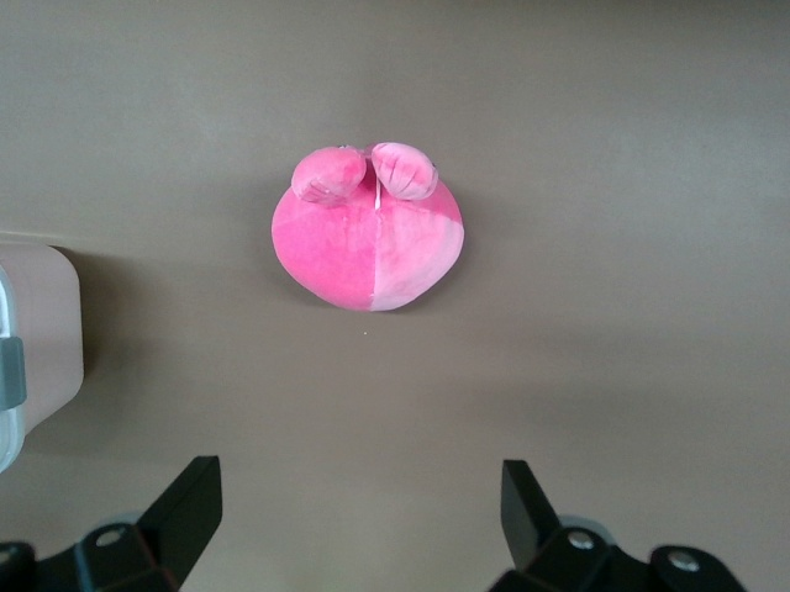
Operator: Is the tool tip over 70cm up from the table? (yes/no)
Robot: no
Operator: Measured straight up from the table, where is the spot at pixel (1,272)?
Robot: 13.4cm
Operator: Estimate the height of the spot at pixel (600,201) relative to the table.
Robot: 0.0cm
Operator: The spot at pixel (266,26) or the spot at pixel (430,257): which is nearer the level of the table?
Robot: the spot at pixel (266,26)
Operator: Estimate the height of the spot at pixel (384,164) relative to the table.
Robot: 17.1cm
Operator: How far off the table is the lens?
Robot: 54.8cm
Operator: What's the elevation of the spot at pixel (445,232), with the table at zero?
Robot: 9.8cm
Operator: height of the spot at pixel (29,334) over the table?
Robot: 11.4cm
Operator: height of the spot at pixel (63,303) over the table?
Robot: 4.6cm
